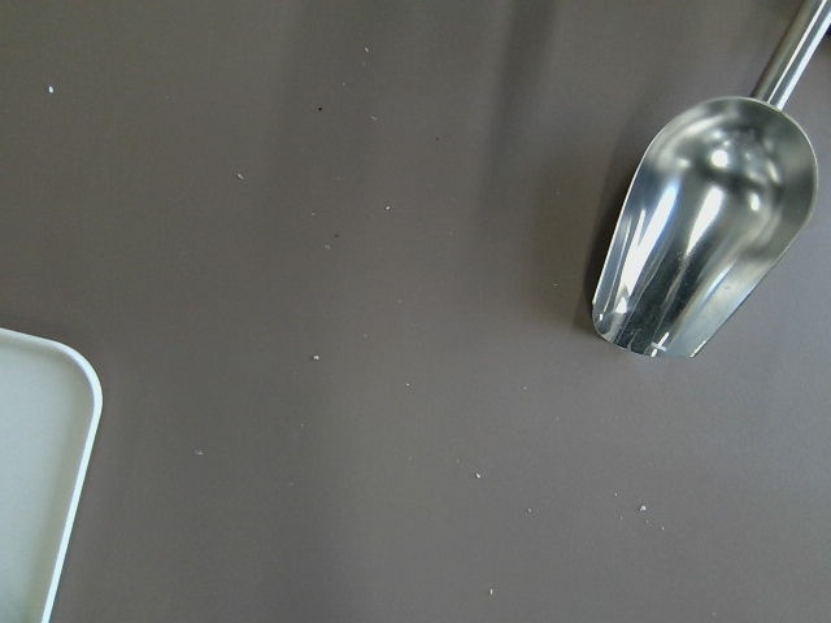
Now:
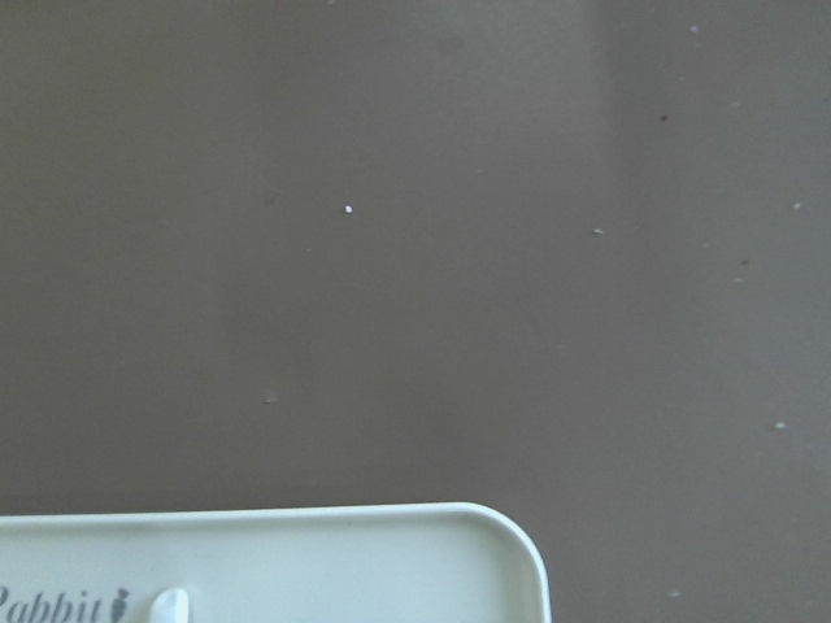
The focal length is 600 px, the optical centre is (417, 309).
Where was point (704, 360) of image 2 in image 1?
[282, 295]
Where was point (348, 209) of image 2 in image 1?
[50, 90]
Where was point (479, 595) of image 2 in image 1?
[53, 413]
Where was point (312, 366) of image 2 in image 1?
out of view
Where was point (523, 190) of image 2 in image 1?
[195, 122]
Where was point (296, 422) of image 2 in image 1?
out of view
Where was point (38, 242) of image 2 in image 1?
out of view
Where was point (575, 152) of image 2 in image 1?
[245, 109]
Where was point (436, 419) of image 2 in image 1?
[66, 274]
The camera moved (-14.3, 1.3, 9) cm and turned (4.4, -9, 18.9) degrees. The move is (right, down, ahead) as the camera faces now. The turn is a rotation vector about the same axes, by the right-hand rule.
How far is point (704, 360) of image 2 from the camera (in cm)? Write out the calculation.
In image 1: (282, 295)
Lens distortion: small
Without the rotation = (282, 295) rotated by (-4.4, 9, -18.9) degrees = (387, 369)
Disparity in x = 387 − 704 = -317 px
Pixels from centre = 387 − 417 = -30 px
Depth = (focal length × move right − pixels from centre × move ahead) / disparity = (600 × (-14.3) − (-30) × 9) / (-317) = (-8580 − (-270)) / (-317) = -8310 / (-317) = 26.2 cm
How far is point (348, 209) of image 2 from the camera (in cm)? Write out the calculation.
In image 1: (50, 90)
Lens distortion: small
Without the rotation = (50, 90) rotated by (-4.4, 9, -18.9) degrees = (135, 258)
Disparity in x = 135 − 348 = -213 px
Pixels from centre = 135 − 417 = -282 px
Depth = (focal length × move right − pixels from centre × move ahead) / disparity = (600 × (-14.3) − (-282) × 9) / (-213) = (-8580 − (-2538)) / (-213) = -6042 / (-213) = 28.4 cm
